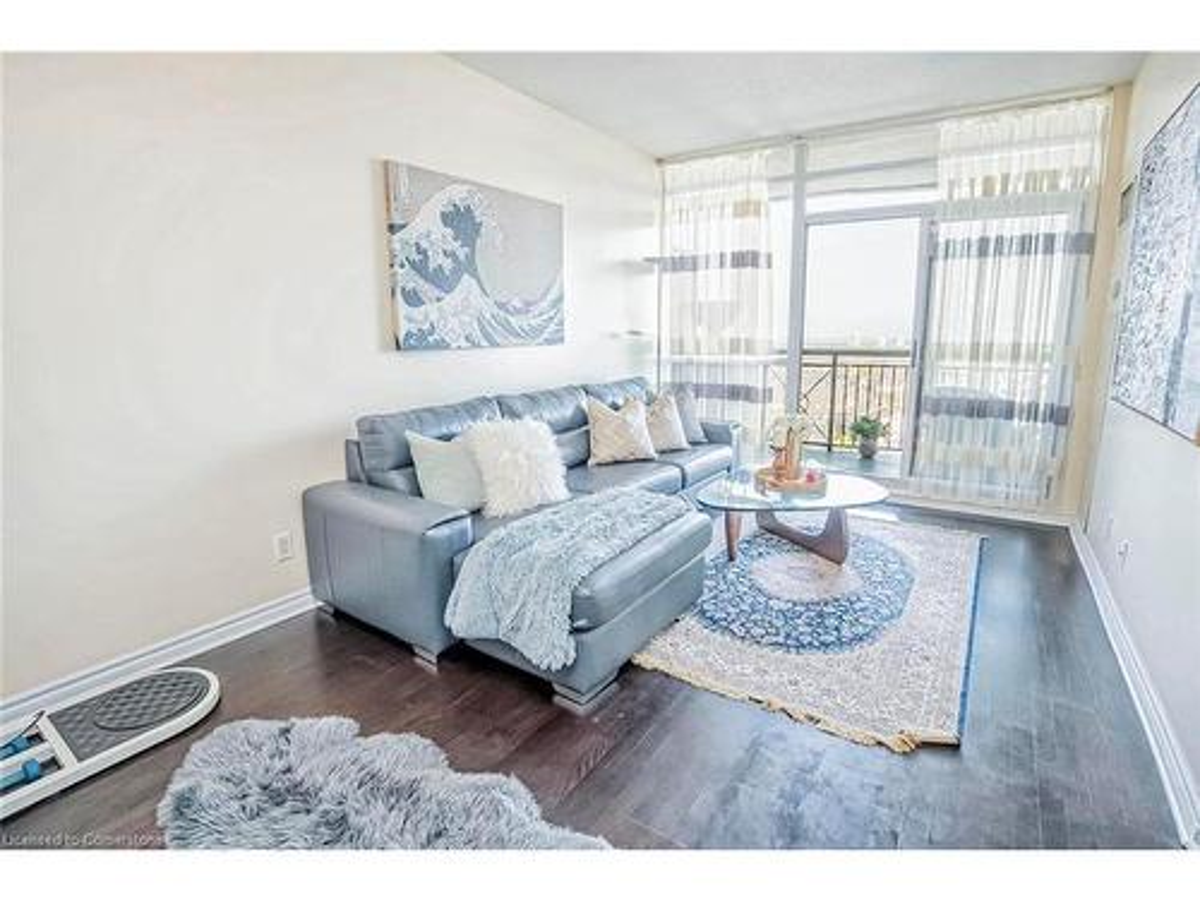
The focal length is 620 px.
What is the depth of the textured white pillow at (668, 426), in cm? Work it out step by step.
Edges: (657, 394), (674, 451)
True size: about 37.0 cm
Size in the image = sqrt((674 - 657)^2 + (451 - 394)^2) = 59 px
Depth = focal length * true size / size in the image = 620 * 37.0 / 59 = 388.8 cm
